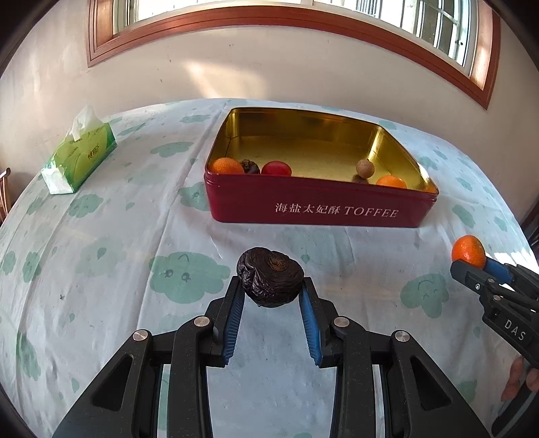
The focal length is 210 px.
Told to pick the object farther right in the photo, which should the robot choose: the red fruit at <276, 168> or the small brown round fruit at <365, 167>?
the small brown round fruit
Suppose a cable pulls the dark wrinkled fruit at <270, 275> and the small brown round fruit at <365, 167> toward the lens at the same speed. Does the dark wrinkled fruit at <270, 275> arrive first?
yes
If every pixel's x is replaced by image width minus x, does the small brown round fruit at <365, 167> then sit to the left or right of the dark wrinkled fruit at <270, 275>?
left
